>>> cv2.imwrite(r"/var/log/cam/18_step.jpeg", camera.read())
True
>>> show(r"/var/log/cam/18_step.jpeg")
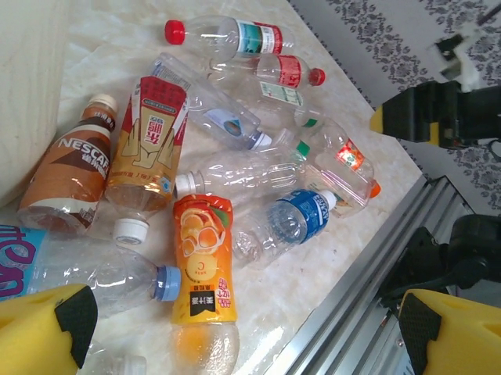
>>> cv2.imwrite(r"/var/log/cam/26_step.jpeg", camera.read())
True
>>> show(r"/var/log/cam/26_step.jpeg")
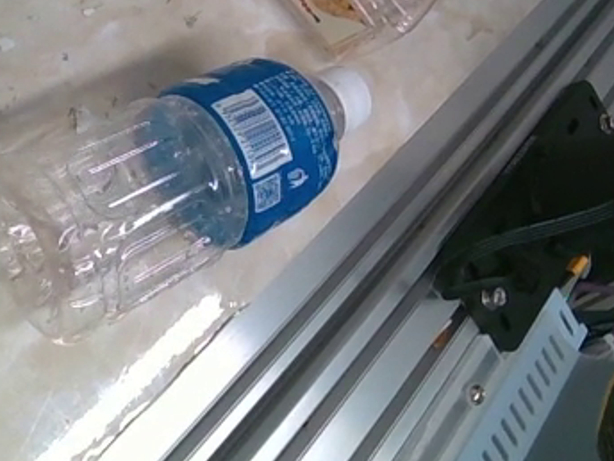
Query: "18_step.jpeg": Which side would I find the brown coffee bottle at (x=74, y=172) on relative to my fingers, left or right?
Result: left
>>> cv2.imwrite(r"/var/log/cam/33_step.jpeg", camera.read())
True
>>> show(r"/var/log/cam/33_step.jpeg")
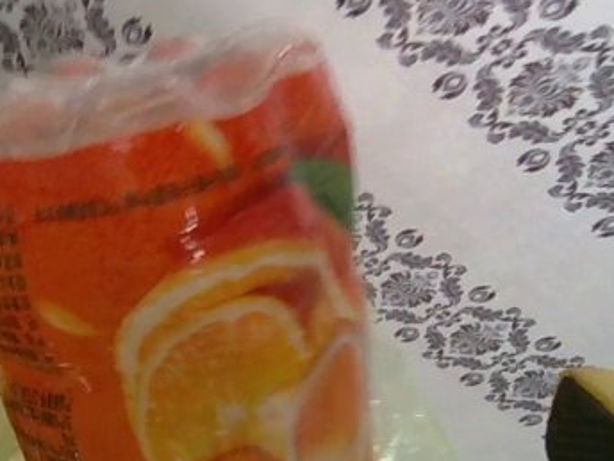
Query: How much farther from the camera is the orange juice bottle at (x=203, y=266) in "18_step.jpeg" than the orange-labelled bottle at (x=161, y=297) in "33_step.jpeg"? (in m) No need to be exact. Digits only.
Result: 0.20
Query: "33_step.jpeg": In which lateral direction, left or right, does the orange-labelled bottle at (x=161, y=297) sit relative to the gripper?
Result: left
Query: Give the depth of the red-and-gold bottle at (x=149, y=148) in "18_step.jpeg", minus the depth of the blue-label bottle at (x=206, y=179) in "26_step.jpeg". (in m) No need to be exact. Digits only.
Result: 0.06
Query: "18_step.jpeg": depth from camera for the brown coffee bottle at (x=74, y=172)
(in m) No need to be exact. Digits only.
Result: 0.26
